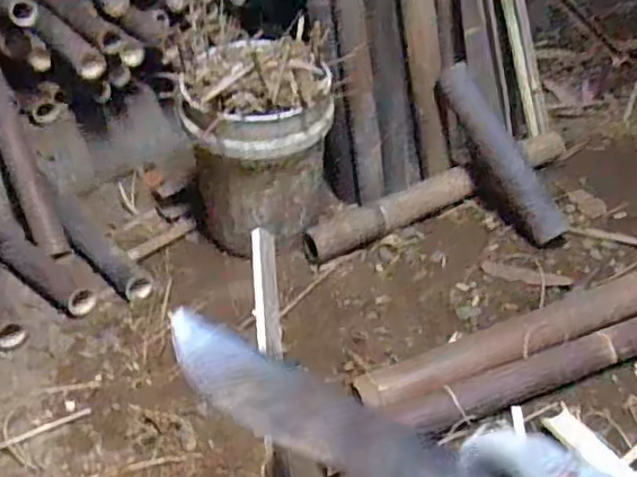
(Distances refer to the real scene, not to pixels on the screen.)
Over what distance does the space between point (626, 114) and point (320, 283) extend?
112.2 centimetres

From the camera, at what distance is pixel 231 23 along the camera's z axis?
1.737 metres

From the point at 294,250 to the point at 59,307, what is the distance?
49.8 centimetres

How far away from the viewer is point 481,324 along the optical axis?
1194 mm

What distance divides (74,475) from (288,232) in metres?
0.631

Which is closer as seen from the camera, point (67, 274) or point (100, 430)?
point (100, 430)

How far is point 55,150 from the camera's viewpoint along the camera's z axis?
1639 mm

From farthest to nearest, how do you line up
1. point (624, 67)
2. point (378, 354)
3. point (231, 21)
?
point (624, 67) > point (231, 21) > point (378, 354)

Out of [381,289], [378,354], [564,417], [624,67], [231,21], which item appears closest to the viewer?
[564,417]

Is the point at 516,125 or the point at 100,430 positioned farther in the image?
the point at 516,125

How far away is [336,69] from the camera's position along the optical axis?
4.606ft

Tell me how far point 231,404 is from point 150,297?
109.1 cm

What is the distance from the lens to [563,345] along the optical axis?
109.1cm

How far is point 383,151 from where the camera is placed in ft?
4.854

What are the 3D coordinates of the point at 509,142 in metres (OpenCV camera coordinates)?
(0.452, -0.227, 1.537)

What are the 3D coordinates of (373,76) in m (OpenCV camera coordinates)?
(0.119, -0.350, 1.399)

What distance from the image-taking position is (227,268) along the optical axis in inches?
56.38

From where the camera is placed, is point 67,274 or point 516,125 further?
point 516,125

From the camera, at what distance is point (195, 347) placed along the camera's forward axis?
29.8 cm

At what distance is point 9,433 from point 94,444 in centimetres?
15.1

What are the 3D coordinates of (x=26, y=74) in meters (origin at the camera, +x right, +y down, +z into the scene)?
(-0.706, -0.395, 1.566)

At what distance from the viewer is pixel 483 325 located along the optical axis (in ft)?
3.898

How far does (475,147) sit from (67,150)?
1025mm
